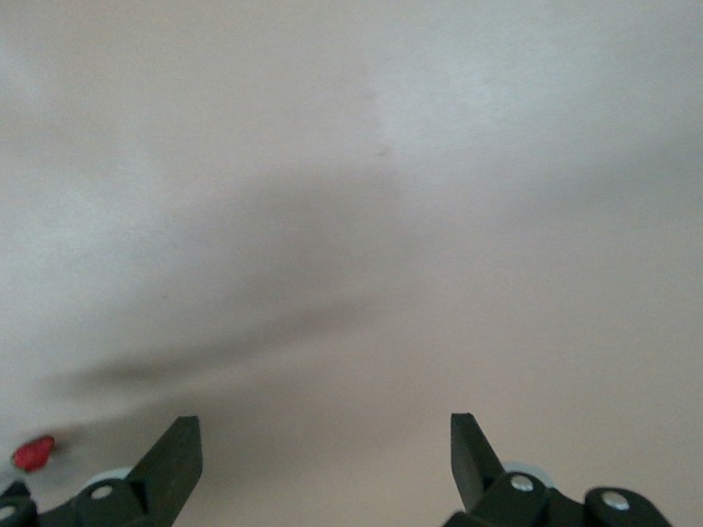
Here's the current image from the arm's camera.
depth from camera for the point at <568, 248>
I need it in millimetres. 384
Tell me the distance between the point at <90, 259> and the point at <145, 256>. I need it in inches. 2.2
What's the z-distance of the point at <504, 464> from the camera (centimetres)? 43.1
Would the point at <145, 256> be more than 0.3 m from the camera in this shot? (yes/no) Yes.
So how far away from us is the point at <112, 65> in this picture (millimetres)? 357
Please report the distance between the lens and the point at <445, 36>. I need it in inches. 13.5
